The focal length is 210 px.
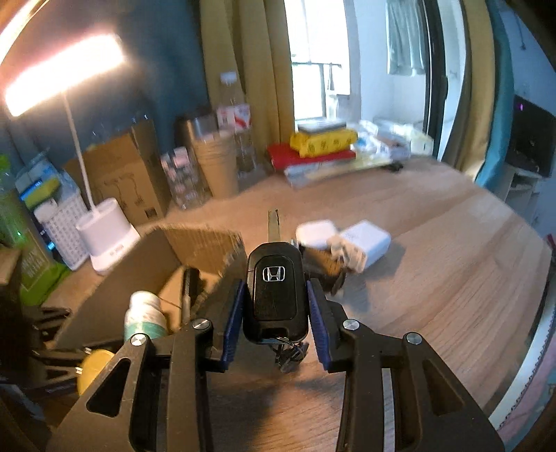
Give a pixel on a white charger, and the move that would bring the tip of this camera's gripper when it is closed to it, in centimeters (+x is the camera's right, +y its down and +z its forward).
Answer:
[365,243], offset (9.3, -2.0, 8.0)

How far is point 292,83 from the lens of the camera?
390mm

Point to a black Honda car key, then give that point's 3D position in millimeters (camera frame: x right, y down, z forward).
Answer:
(276, 292), at (1, 33, 106)

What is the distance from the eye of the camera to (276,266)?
115mm

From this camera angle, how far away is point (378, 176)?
390 millimetres

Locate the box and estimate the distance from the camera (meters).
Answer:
[205, 243], 0.215 meters

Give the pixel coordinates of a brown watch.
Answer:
[321, 266]

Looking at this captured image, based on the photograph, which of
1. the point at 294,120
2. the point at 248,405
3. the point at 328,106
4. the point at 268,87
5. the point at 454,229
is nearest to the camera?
the point at 248,405

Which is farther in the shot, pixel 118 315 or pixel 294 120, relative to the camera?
pixel 294 120

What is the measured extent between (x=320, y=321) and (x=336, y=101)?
7.500 ft

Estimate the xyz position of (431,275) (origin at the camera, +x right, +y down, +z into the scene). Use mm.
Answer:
(183, 56, 199)

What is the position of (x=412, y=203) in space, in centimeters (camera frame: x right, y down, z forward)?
(23.2, -4.1, 30.8)

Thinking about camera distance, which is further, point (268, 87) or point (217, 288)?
point (268, 87)

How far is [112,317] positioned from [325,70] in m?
2.45

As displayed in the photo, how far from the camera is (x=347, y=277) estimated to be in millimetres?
221

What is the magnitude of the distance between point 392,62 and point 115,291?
6.695 feet

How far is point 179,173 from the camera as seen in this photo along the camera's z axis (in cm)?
32.3

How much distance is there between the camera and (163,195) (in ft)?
1.22

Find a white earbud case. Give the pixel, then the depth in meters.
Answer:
[316, 231], 0.255 meters

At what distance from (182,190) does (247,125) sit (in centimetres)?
17.6

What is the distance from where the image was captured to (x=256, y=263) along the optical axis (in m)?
0.12

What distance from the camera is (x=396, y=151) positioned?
1.403 feet
